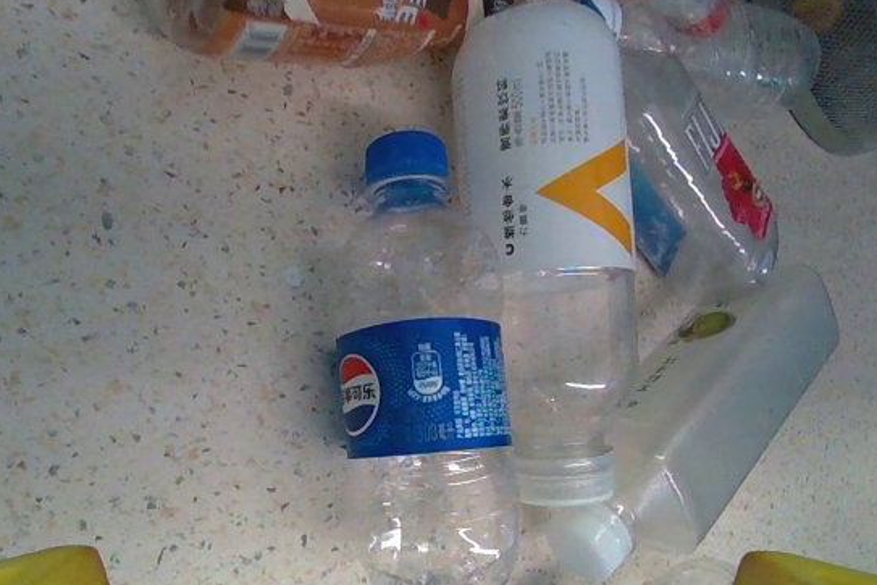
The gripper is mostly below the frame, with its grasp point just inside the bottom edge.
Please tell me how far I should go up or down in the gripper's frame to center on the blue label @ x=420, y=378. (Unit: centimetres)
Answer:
The up/down offset of the blue label @ x=420, y=378 from the tool axis, in gripper coordinates, is 2 cm down.
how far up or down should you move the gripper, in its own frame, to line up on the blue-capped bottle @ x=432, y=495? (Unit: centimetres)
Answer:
For the arm to point straight at the blue-capped bottle @ x=432, y=495, its up/down shift in gripper coordinates is 5 cm down.
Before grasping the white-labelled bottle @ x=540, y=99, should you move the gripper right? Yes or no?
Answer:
yes
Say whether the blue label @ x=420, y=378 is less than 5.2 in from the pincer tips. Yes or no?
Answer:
yes
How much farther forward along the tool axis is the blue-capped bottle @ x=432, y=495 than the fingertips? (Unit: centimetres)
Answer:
Approx. 8 cm.
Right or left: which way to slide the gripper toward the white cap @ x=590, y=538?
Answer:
I'm going with right.
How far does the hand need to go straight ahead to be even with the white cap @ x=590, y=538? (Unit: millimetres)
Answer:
Estimated 116 mm.
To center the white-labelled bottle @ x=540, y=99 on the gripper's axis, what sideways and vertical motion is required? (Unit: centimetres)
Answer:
Shift 4 cm to the right and 5 cm up.
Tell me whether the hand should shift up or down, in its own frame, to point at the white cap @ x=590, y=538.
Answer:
For pointing at the white cap @ x=590, y=538, the required vertical shift in gripper coordinates is down.
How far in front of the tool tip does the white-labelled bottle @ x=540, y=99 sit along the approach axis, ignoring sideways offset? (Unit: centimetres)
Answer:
Still 17 cm.
